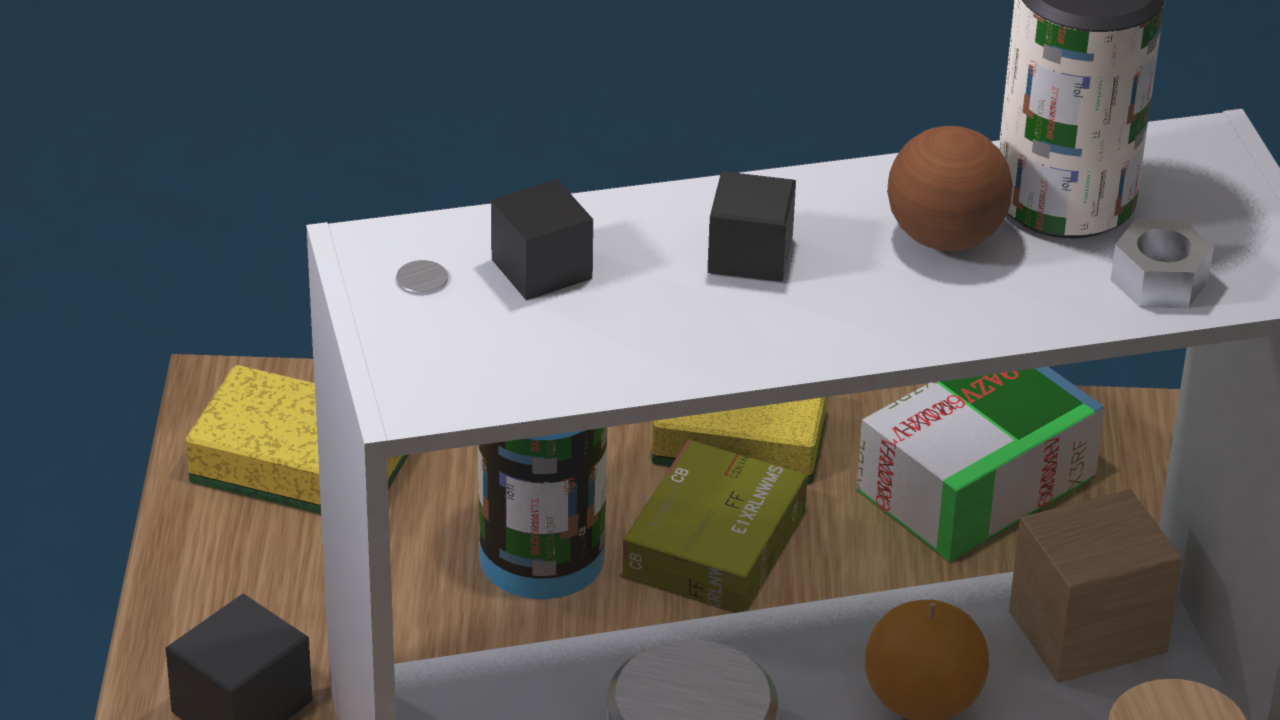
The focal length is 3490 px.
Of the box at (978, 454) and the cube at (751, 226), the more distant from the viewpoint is the box.
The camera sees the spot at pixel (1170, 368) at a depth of 3.01m.
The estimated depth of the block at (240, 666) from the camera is 1.73m.
